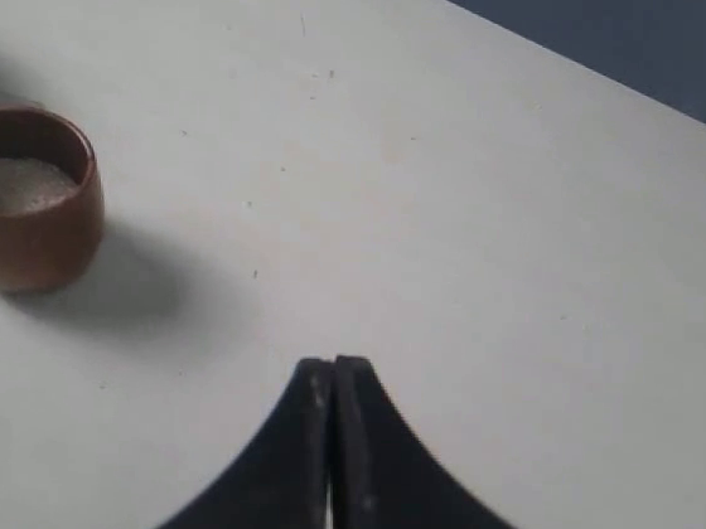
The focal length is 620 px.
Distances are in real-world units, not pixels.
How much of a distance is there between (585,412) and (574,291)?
0.093 metres

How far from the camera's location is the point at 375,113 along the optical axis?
49.3cm

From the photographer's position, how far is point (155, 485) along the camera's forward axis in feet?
0.988

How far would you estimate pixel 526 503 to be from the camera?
0.362 m

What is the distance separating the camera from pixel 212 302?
14.16 inches

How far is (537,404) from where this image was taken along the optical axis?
1.313ft

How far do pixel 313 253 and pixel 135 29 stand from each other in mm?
221

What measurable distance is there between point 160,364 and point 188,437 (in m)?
0.041

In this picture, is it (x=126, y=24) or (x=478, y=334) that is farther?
(x=126, y=24)

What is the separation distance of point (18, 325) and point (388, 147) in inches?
11.13

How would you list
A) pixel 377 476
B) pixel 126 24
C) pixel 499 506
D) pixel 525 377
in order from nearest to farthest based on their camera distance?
pixel 377 476 < pixel 499 506 < pixel 525 377 < pixel 126 24

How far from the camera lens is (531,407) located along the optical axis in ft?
1.303

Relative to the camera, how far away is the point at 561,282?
46.4 centimetres

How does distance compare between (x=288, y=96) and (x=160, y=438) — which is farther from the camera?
(x=288, y=96)

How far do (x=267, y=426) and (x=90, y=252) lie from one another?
26.6 cm

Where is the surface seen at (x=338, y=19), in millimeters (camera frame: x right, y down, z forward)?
(-13, -216, 540)

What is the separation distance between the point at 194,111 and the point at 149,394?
20.6 centimetres

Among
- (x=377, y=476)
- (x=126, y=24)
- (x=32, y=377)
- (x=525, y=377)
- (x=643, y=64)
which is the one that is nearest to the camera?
(x=377, y=476)

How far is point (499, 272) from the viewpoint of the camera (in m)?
0.448

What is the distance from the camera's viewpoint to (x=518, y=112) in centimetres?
55.6

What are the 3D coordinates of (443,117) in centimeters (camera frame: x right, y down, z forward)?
(7.5, -12.3, 51.8)

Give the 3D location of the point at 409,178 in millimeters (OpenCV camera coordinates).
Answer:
(42, -65, 468)

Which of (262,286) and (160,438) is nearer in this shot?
(160,438)
